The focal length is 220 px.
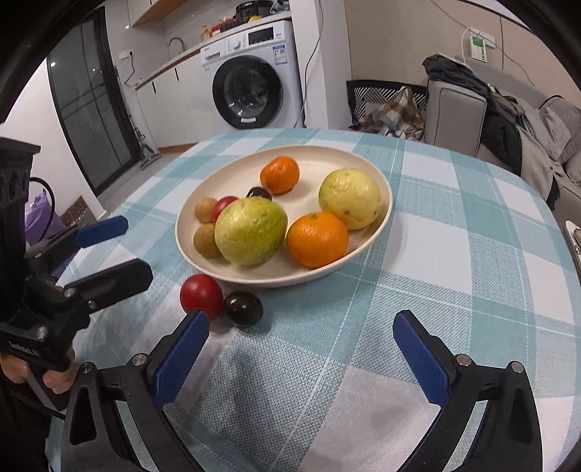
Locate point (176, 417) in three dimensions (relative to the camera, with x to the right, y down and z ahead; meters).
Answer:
(-0.080, 0.107, 0.096)

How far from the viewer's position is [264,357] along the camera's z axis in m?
0.124

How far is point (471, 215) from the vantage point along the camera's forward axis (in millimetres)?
179

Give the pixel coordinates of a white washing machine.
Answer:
[254,76]

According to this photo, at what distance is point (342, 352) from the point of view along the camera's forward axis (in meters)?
0.121

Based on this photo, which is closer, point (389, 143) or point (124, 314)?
point (124, 314)

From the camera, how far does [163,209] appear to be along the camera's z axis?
25.8 centimetres

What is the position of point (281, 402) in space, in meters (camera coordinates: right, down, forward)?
(-0.011, 0.085, 0.104)

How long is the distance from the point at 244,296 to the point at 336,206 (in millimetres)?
87

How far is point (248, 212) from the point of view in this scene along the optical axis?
0.447ft

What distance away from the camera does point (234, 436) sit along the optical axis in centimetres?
9.1

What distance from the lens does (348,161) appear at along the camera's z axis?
0.740 feet

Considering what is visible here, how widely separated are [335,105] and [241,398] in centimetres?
131.7

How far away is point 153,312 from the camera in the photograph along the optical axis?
0.153 metres

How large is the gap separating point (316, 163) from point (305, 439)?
0.261 meters

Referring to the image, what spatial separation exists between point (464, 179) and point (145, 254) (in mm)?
398

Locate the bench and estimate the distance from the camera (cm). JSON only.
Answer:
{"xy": [454, 291], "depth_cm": 13.3}

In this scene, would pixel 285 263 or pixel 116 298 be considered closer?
pixel 116 298

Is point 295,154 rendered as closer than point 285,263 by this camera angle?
No
